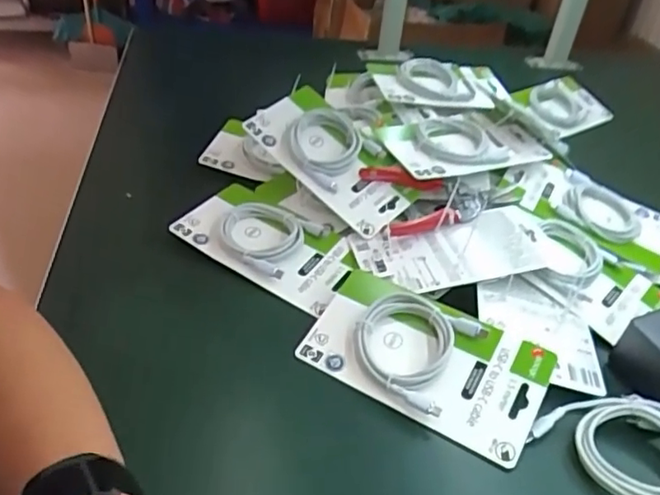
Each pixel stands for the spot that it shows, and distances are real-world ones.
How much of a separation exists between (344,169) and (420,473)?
12.09 inches

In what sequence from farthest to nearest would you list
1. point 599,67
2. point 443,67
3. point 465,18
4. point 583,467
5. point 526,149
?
point 465,18
point 599,67
point 443,67
point 526,149
point 583,467

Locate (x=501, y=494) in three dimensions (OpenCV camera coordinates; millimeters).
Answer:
(114, 164, 393)

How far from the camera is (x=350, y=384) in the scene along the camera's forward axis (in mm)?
450

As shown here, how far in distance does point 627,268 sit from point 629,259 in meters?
0.014

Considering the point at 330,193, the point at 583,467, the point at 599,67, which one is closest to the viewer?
the point at 583,467

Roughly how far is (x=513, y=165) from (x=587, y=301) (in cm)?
17.8

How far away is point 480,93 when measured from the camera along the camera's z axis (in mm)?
755

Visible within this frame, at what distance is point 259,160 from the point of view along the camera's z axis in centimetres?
67.2

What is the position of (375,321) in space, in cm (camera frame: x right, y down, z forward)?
(3.6, 5.9, 47.5)

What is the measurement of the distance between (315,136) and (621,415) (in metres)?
0.377

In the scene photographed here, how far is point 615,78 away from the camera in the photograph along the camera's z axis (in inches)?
41.32

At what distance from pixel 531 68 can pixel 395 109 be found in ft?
1.536

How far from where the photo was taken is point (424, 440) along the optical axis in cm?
42.2

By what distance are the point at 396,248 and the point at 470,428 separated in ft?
0.616

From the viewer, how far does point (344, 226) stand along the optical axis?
1.922 ft

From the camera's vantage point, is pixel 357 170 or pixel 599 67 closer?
pixel 357 170

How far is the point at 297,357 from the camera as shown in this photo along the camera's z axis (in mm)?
468

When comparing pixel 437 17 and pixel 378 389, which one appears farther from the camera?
pixel 437 17

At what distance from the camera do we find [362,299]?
501 millimetres

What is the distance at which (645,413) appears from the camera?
1.419 feet

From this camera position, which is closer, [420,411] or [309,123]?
[420,411]

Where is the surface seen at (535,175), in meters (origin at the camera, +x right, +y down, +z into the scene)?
(0.223, -0.078, 0.644)
